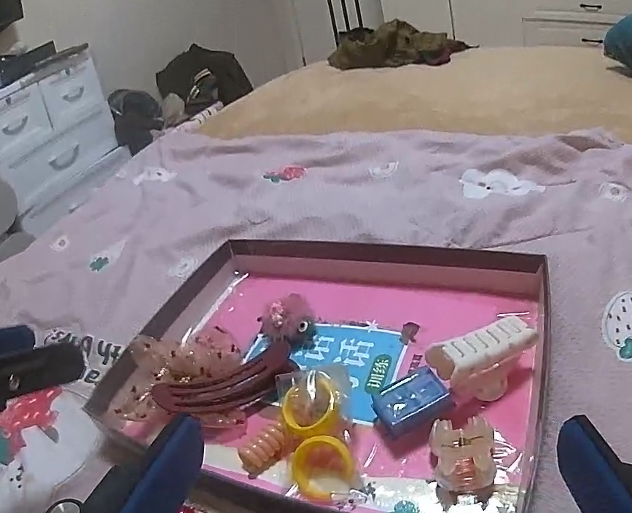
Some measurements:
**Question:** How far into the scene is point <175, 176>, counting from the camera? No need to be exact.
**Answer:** Depth: 73 cm.

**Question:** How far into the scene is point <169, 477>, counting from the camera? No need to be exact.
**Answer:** Depth: 9 cm.

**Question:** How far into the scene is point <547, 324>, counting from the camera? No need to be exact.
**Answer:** Depth: 26 cm.

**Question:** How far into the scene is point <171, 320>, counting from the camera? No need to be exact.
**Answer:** Depth: 38 cm.

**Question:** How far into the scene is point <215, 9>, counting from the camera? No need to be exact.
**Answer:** Depth: 255 cm.

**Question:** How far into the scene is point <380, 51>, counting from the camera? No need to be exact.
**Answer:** Depth: 132 cm.

